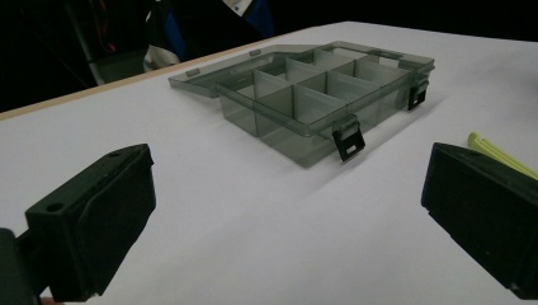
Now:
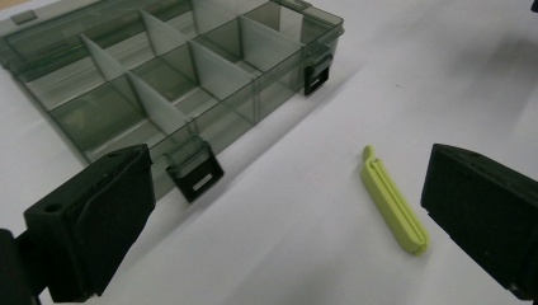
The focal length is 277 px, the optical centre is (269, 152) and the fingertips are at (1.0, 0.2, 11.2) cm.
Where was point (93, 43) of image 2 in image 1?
[264, 72]
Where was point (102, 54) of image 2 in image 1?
[271, 78]
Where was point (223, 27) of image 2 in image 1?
[345, 66]
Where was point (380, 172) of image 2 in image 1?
[488, 146]
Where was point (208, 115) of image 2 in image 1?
[359, 102]
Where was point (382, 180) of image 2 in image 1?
[493, 149]
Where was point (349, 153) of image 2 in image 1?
[455, 141]
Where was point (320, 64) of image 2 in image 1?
[421, 85]
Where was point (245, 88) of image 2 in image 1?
[377, 91]
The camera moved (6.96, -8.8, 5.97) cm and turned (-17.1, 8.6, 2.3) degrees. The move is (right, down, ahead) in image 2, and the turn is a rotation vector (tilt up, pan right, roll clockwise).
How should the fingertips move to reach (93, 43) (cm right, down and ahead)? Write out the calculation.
Same point in image 1: (264, 72)
Lens distortion: small
Without the rotation = (264, 72) rotated by (17.1, -8.6, -2.3) degrees = (212, -31)
Shift in x = 212 − 93 = 119 px
Pixels from centre = 212 − 269 = -57 px
Depth = (focal length × move right − pixels from centre × move ahead) / shift = (277 × 6.96 − (-57) × 5.97) / 119 = (1927.92 − (-340.29)) / 119 = 2268.21 / 119 = 19.1 cm
Right of the camera ≈ -12.3 cm
Down from the camera ≈ -7.6 cm
From the fingertips = (right, down, depth) − fingertips = (-12.3, -7.6, 19.1) − (1.0, 0.2, 11.2) = (-13.3, -7.8, 7.9) cm
Between the fingers? no
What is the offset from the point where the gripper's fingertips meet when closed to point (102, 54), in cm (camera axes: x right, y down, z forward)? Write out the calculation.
Same point in image 1: (271, 78)
Lens distortion: small
Without the rotation = (271, 78) rotated by (17.1, -8.6, -2.3) degrees = (221, -22)
Shift in x = 221 − 102 = 119 px
Pixels from centre = 221 − 269 = -48 px
Depth = (focal length × move right − pixels from centre × move ahead) / shift = (277 × 6.96 − (-48) × 5.97) / 119 = (1927.92 − (-286.56)) / 119 = 2214.48 / 119 = 18.6 cm
Right of the camera ≈ -11.3 cm
Down from the camera ≈ -6.7 cm
From the fingertips = (right, down, depth) − fingertips = (-11.3, -6.7, 18.6) − (1.0, 0.2, 11.2) = (-12.3, -6.9, 7.4) cm
Between the fingers? no
